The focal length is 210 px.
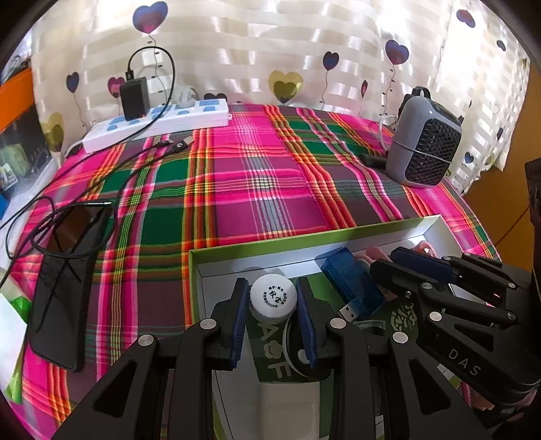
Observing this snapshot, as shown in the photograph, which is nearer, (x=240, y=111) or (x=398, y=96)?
(x=240, y=111)

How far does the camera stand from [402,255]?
14.0 cm

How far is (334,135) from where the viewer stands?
1.044 ft

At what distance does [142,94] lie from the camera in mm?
222

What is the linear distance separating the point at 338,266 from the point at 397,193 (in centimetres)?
17.1

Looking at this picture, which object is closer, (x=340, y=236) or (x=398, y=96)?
(x=340, y=236)

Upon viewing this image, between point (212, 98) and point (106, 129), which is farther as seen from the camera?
point (212, 98)

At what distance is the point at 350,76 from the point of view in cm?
33.4

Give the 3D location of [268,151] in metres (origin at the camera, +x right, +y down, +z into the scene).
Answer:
(-0.002, -0.099, 0.252)

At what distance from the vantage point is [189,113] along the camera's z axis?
261 mm

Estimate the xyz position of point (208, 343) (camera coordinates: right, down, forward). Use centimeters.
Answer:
(-2.4, 4.5, 7.1)

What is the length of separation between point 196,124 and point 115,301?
0.857 feet

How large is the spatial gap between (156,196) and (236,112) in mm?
239

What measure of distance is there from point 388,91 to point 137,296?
608 mm

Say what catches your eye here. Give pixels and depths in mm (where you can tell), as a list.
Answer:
- white power strip (156, 125): 249 mm
- white bottle cap (273, 299): 110 mm
- black adapter (135, 98): 219 mm
- black phone (64, 290)

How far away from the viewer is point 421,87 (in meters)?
0.189

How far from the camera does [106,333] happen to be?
0.100 m

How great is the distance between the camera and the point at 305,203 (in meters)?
0.200
